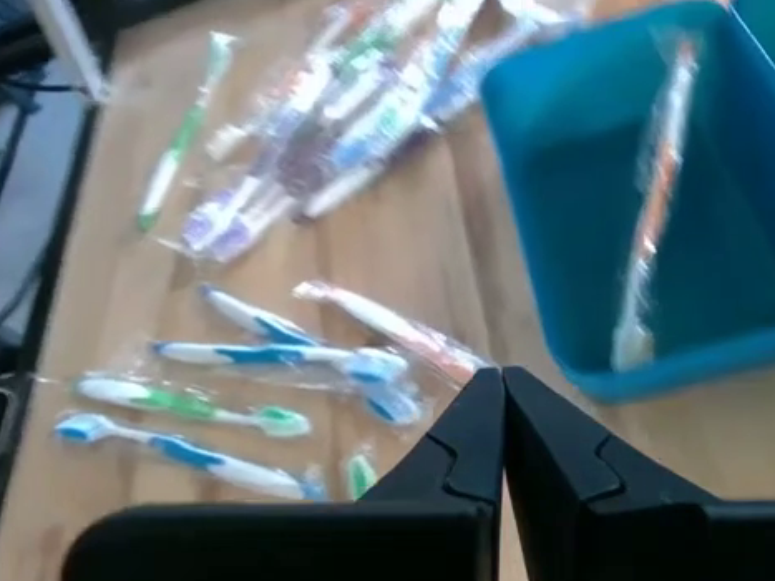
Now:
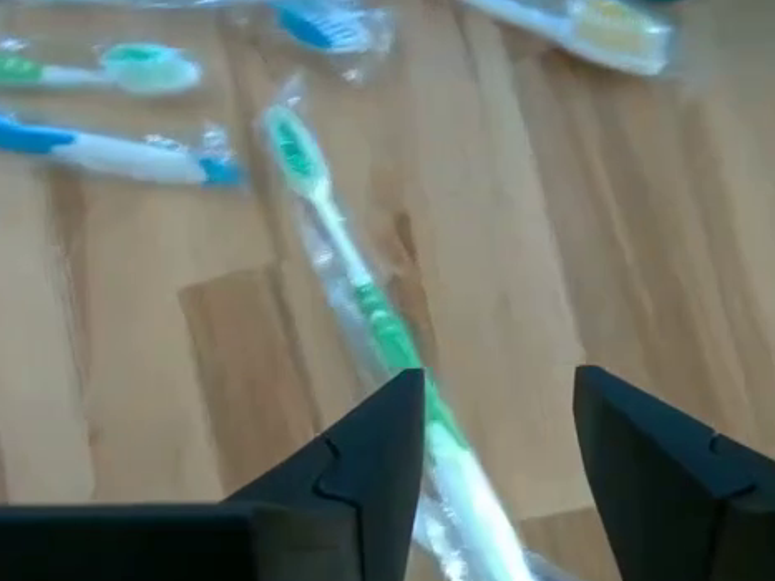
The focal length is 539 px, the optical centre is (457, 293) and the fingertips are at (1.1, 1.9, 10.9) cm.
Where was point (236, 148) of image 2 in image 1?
[326, 482]
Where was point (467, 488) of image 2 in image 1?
out of view
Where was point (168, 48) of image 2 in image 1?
[295, 410]
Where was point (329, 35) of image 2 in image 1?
[393, 414]
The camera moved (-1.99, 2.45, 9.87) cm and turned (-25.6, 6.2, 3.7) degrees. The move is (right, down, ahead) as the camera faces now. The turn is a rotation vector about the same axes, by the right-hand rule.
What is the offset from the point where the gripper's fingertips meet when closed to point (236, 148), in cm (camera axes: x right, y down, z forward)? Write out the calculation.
In image 1: (326, 482)
Lens distortion: small
Without the rotation = (326, 482) rotated by (25.6, -6.2, -3.7) degrees = (275, 245)
Disparity in y = 245 - 148 = 97 px
Pixels from centre = 245 - 293 = -48 px
Depth = (focal length * move down - pixels from centre * move ahead) / disparity = (539 * 2.45 - (-48) * 9.87) / 97 = (1320.55 - (-473.76)) / 97 = 1794.31 / 97 = 18.5 cm
Right of the camera = (x - centre x) * depth / focal length = (236 - 457) * 18.5 / 539 = -7.6 cm
Down from the camera = (y - centre y) * depth / focal length = (148 - 293) * 18.5 / 539 = -5.0 cm
Offset = (right, down, depth) - fingertips = (-7.6, -5.0, 18.5) - (1.1, 1.9, 10.9) = (-8.7, -6.9, 7.6) cm
Would the fingertips close on that exact spot? no
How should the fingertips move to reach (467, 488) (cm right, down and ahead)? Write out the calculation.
In image 1: out of view, so can't triangulate
Estimated depth ≈ 16.3 cm
Right of the camera = (x - centre x) * depth / focal length = (467 - 457) * 16.3 / 539 = 0.3 cm
Down from the camera = (y - centre y) * depth / focal length = (488 - 293) * 16.3 / 539 = 5.9 cm
Offset = (right, down, depth) - fingertips = (0.3, 5.9, 16.3) - (1.1, 1.9, 10.9) = (-0.8, 4.0, 5.4) cm
Would the fingertips close on that exact spot? no
